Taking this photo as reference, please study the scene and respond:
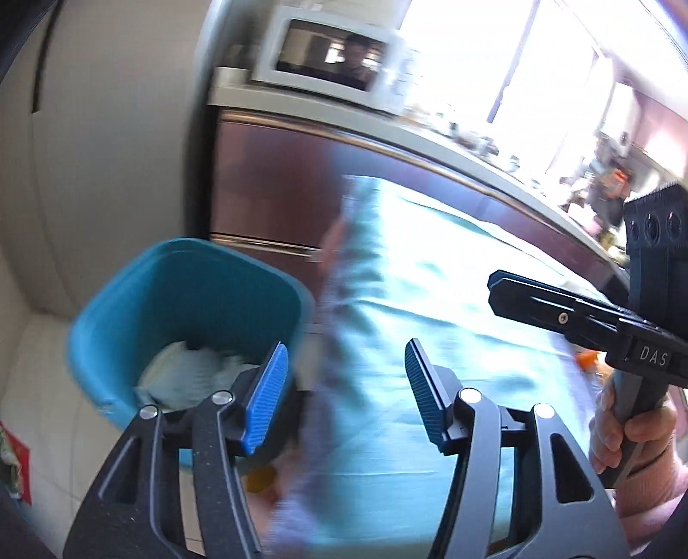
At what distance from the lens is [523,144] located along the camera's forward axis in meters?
1.228

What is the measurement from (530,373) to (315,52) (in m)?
0.791

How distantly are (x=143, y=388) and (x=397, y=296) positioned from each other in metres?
0.305

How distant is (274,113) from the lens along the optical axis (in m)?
0.448

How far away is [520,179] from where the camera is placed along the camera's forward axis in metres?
1.151

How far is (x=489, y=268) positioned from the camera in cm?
30.6

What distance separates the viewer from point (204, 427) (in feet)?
0.197

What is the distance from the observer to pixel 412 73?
0.574 metres

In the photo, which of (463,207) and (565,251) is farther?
(565,251)

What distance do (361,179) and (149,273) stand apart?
33.2 centimetres

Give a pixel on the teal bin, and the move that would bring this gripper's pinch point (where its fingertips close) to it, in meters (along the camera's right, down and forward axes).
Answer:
(129, 310), offset (-0.217, -0.003, 0.067)

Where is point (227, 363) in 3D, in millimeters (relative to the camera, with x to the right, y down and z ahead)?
(-154, 110, 305)

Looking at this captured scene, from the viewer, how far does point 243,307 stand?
27.1 centimetres

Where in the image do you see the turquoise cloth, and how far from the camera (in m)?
(430,301), 0.211 m

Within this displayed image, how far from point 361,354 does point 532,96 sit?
1792 millimetres

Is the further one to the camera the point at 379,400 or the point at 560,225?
the point at 560,225

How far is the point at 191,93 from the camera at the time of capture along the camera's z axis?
0.315m

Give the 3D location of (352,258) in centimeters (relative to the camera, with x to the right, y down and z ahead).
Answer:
(0.6, -1.9, 24.9)
